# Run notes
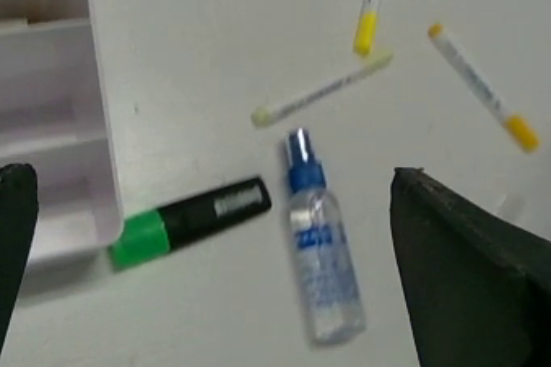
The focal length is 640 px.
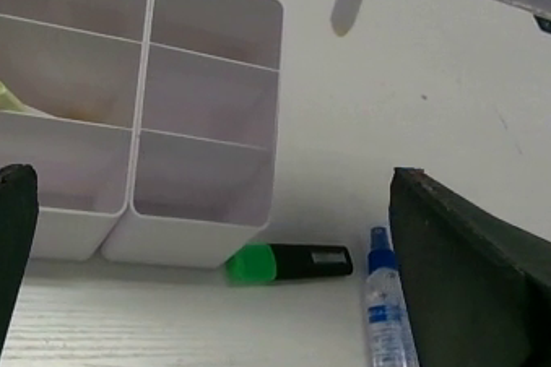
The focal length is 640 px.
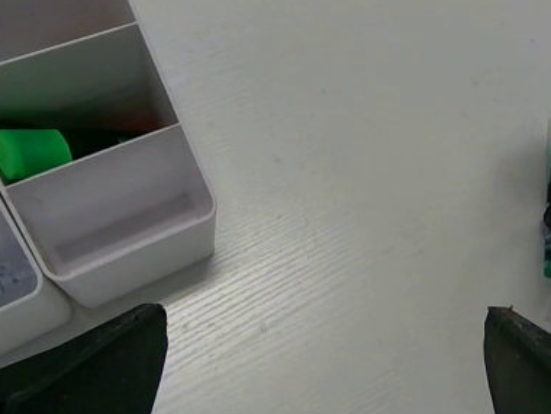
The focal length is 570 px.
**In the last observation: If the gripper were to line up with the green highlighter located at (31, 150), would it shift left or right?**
Left.

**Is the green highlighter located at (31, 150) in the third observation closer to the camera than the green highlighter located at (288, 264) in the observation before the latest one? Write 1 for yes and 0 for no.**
1

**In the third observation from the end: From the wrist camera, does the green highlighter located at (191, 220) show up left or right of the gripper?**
Left.

